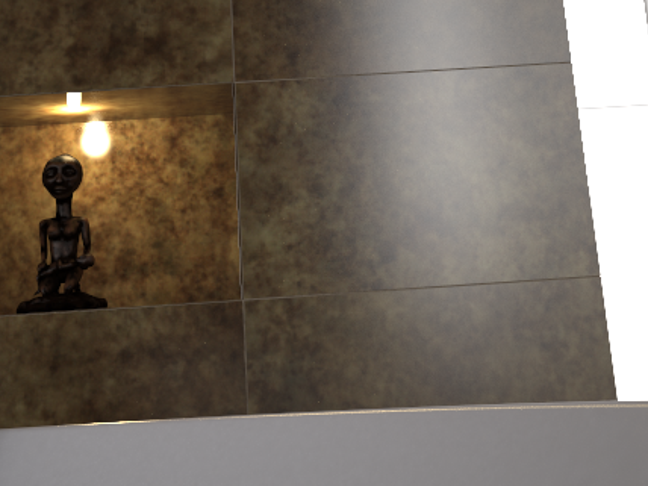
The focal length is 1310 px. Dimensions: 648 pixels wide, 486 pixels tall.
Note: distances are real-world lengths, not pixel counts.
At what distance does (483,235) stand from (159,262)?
63cm

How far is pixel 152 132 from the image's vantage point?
2.55 meters

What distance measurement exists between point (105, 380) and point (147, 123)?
0.54 metres

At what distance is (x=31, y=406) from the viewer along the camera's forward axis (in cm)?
222

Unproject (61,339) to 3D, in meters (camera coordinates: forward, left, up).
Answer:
(2.23, 0.42, -0.15)

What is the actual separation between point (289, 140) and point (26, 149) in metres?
0.58

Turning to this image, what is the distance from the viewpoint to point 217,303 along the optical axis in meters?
2.24

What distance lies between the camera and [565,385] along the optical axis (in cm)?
225

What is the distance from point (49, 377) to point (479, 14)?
93cm

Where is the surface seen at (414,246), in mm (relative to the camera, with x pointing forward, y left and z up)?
(2259, -149, -2)

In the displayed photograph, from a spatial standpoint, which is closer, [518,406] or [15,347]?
[518,406]

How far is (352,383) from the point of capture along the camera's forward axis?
2239mm

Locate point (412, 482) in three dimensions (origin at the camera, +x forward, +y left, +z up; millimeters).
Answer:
(1151, -71, -183)

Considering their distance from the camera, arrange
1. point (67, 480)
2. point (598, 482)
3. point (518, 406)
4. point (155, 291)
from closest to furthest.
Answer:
point (598, 482) < point (518, 406) < point (67, 480) < point (155, 291)

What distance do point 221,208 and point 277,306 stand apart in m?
0.36

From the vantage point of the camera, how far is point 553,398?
88.3 inches

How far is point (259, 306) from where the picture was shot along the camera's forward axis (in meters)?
2.25

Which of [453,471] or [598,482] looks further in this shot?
[453,471]

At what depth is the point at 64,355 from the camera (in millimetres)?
2232

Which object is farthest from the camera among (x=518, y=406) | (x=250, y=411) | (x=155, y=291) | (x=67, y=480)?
(x=155, y=291)

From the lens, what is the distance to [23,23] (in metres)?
2.28

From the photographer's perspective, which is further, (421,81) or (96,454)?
(421,81)

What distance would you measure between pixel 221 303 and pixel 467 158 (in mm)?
471
